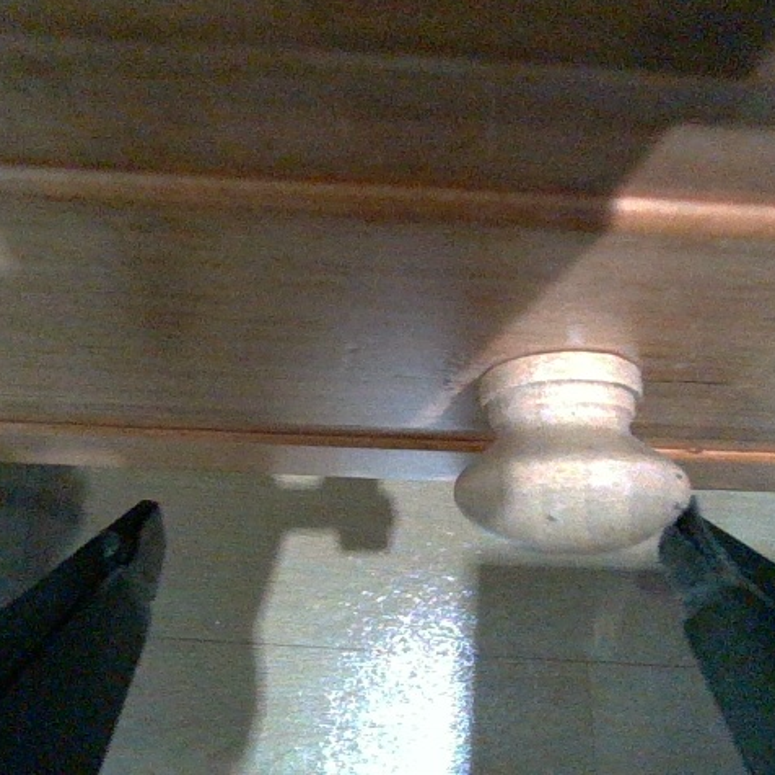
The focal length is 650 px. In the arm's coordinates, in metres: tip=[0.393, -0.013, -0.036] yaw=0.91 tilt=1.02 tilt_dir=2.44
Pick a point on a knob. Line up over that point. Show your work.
Knob: pixel (572, 455)
Spot straight below the gripper: (312, 692)
Offset right in the picture ≈ 0.016 m
Offset up in the picture ≈ 0.002 m
Picture right, in the arm's axes = (cos(yaw), sin(yaw)) = (cos(0.91), sin(0.91)) = (0.614, 0.790)
Picture up, in the arm's axes = (-sin(yaw), cos(yaw)) = (-0.790, 0.614)
Move = offset right * picture right + offset up * picture up = 0.016 * (0.614, 0.790) + 0.002 * (-0.790, 0.614) = (0.008, 0.014) m
New position = tip + move = (0.393, -0.013) + (0.008, 0.014) = (0.401, 0.001) m
Length of the move = sqrt(0.008^2 + 0.014^2) = 0.016 m
Lined up already (within 0.02 m)? 0.016 < 0.02, so yes
